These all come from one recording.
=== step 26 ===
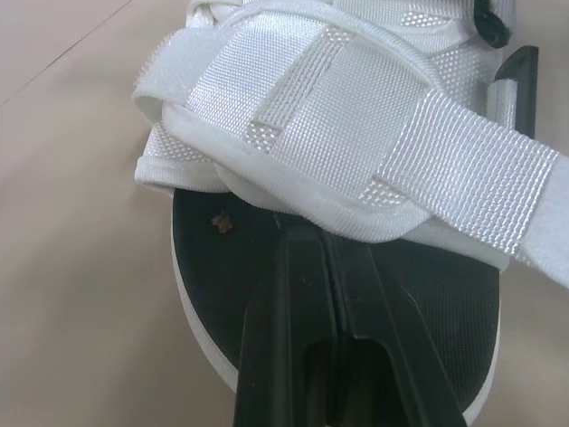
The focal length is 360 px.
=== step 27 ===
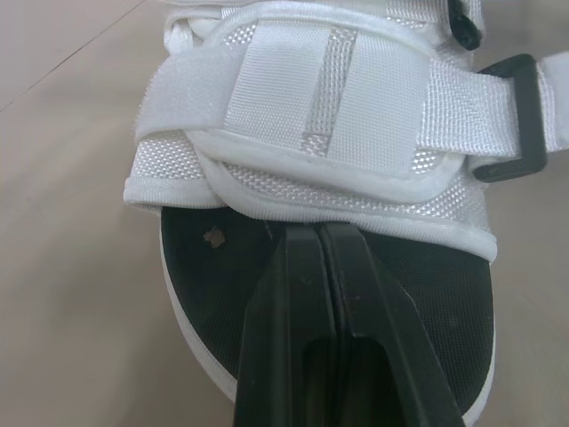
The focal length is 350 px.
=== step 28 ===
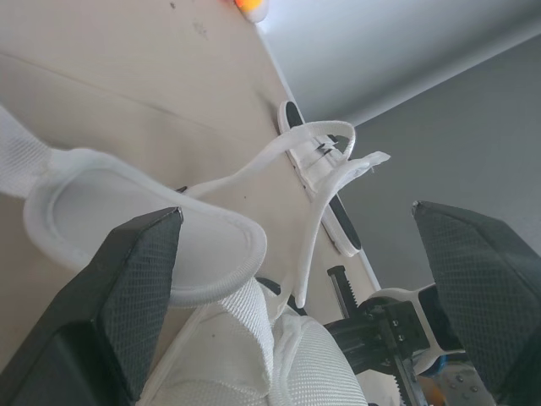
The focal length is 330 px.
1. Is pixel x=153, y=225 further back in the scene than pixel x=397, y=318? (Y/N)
N.
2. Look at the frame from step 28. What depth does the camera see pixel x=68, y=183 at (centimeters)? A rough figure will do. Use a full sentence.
Pixel x=68, y=183 appears at a camera distance of 10 centimetres.
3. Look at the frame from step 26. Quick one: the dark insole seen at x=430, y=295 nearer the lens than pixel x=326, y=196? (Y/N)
N.
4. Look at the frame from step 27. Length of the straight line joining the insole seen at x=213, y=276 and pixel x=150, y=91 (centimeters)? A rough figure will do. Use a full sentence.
A string stretched from the insole seen at x=213, y=276 to pixel x=150, y=91 would measure 6 centimetres.
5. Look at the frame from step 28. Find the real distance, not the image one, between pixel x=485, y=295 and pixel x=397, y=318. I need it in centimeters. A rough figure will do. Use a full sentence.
Pixel x=397, y=318 lies at a distance from pixel x=485, y=295 of about 19 centimetres.
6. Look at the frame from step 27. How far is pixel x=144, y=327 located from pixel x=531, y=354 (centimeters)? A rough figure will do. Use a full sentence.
As the crow flies, pixel x=144, y=327 to pixel x=531, y=354 is 12 centimetres.
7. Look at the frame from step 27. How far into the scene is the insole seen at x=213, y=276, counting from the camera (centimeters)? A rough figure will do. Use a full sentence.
The insole seen at x=213, y=276 is at a depth of 10 centimetres.
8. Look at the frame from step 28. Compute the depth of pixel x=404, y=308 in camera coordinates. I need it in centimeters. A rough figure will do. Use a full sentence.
The camera is separated from pixel x=404, y=308 by 25 centimetres.
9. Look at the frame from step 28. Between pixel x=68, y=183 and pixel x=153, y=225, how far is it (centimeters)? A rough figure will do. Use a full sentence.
The direct distance between pixel x=153, y=225 and pixel x=68, y=183 works out to 5 centimetres.
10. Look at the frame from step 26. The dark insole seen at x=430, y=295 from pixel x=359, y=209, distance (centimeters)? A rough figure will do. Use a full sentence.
The distance of the dark insole seen at x=430, y=295 from pixel x=359, y=209 is about 4 centimetres.
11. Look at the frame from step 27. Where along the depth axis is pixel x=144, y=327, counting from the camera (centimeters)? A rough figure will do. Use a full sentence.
Measured from the camera, pixel x=144, y=327 is 11 centimetres away.
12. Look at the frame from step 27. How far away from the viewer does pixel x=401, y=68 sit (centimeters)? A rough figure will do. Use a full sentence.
The distance from the camera to pixel x=401, y=68 is 8 centimetres.
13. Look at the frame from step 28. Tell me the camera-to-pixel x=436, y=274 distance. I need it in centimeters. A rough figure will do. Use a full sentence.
The range from the camera to pixel x=436, y=274 is 9 centimetres.
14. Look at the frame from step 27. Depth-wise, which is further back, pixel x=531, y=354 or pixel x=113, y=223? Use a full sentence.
Comparing pixel x=113, y=223 and pixel x=531, y=354, the more distant object is pixel x=113, y=223.
